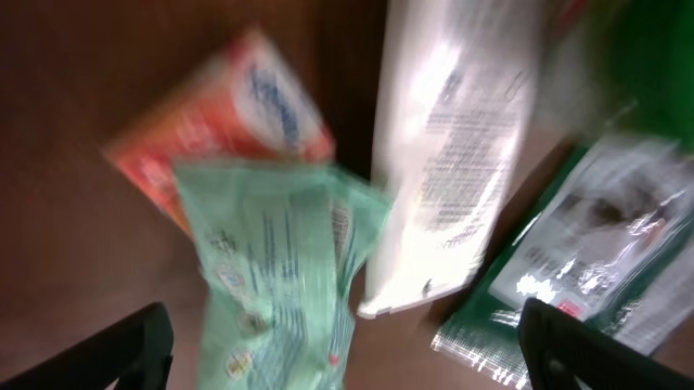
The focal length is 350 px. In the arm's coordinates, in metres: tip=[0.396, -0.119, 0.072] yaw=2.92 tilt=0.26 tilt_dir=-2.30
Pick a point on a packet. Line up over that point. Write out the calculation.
Packet: at (285, 220)
Going straight down, the gripper lands at: (332, 261)
Offset right in the picture ~ -0.017 m
Offset up in the picture ~ 0.016 m
Picture right, in the arm's axes = (cos(yaw), sin(yaw)) = (cos(2.92), sin(2.92)) = (-0.976, 0.220)
Picture up, in the arm's axes = (-sin(yaw), cos(yaw)) = (-0.220, -0.976)
Move = offset right * picture right + offset up * picture up = -0.017 * (-0.976, 0.220) + 0.016 * (-0.220, -0.976) = (0.013, -0.019) m
Goal = tip + move = (0.396, -0.119) + (0.013, -0.019) = (0.409, -0.138) m
Distance to move = sqrt(0.013**2 + (-0.019)**2) = 0.023 m
Lined up before moving (within 0.02 m)? 0.023 >= 0.02, so no
